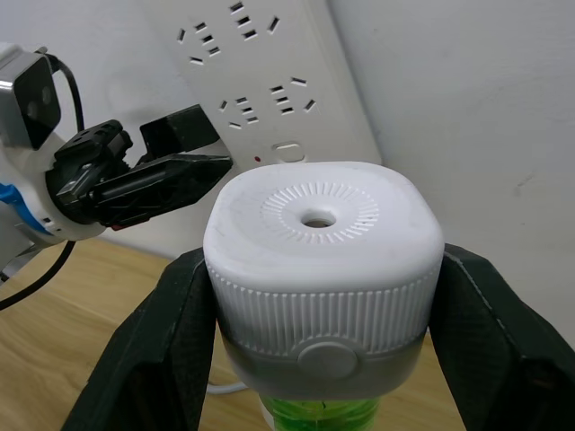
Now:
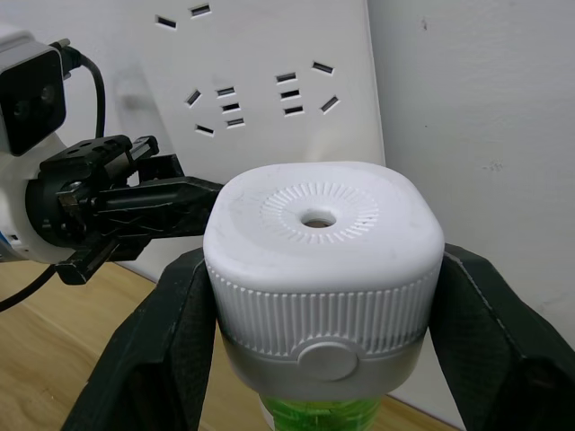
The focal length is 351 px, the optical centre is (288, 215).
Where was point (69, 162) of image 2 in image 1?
moved
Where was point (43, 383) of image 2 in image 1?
[84, 359]
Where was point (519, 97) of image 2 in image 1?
out of view
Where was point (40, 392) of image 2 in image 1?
[83, 367]
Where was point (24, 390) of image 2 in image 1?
[69, 367]
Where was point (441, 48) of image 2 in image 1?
out of view
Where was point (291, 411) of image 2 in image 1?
on the gripper
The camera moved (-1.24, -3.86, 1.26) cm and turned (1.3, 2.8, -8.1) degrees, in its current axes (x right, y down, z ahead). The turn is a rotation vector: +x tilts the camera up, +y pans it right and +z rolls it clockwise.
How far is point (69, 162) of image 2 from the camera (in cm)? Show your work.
In image 1: it moved, so can't triangulate
Depth ≈ 16.5 cm
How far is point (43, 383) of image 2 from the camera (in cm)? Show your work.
In image 1: (84, 359)
Lens distortion: small
With the camera's turn undone = (84, 359) rotated by (-1.3, -2.8, 8.1) degrees = (39, 340)
Shift in y = 340 − 383 = -43 px
Pixels from centre = 340 − 215 = 125 px
Depth = (focal length × move down − pixels from centre × move ahead) ÷ shift = (351 × (-3.86) − 125 × 1.26) ÷ (-43) = (-1354.86 − 157.5) ÷ (-43) = -1512.36 ÷ (-43) = 35.2 cm
